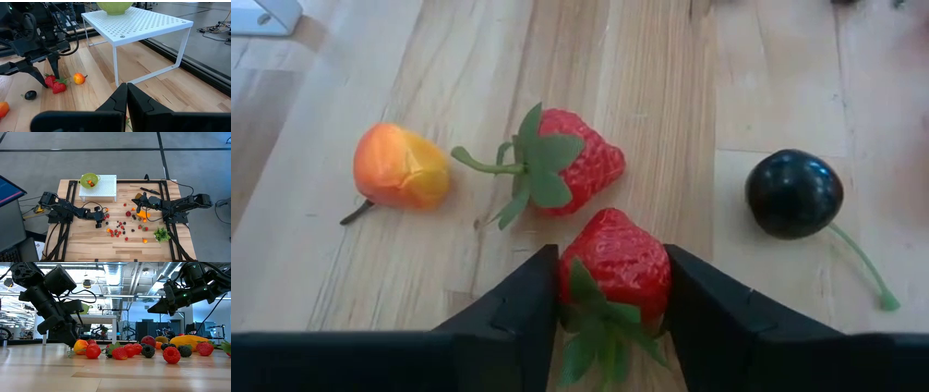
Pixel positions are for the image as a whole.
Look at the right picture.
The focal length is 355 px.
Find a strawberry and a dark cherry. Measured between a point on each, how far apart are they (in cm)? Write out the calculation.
Strawberry: pixel (612, 267), depth ≈ 8.4 cm
Dark cherry: pixel (794, 193), depth ≈ 9.3 cm
Difference across the image ≈ 5.2 cm
Depth difference = 9.3 − 8.4 = 0.9 cm
Distance = √(difference across the image² + depth difference²) = √(5.2² + 0.9²) = 5.3 cm
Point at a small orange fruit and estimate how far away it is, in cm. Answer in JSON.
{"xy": [402, 165], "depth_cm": 10.6}
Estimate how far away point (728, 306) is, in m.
0.07
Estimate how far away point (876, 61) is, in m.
0.13
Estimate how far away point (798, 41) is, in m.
0.13
